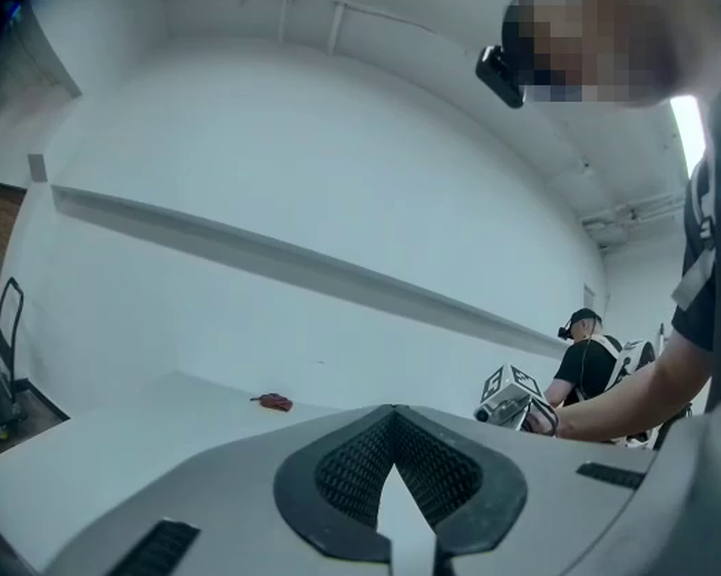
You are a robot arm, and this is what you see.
Give the depth of the surface at (428, 485) relative to the camera. (Unit: centimeters) Answer in a sentence. In camera coordinates, the surface at (428, 485) has a depth of 6.1 cm.
Distance of the surface at (428, 485) relative to the surface at (456, 435)? (Unit: centimeters) Answer in a sentence. Going straight from the surface at (456, 435) to the surface at (428, 485) covers 2.8 cm.
Is the surface at (456, 435) less than 9.8 cm from the camera? Write 1 for yes and 0 for no. 1
What's the depth of the surface at (282, 446) in this frame? (Unit: centimeters) Answer in a sentence. In camera coordinates, the surface at (282, 446) has a depth of 6.2 cm.
Depth reading at the surface at (403, 465)? (Unit: centimeters) Answer in a sentence. From the lens, the surface at (403, 465) is about 8.1 cm away.
Give me the range from the camera to the surface at (346, 425). (Unit: centimeters) Answer in a sentence. The depth at the surface at (346, 425) is 7.8 cm.
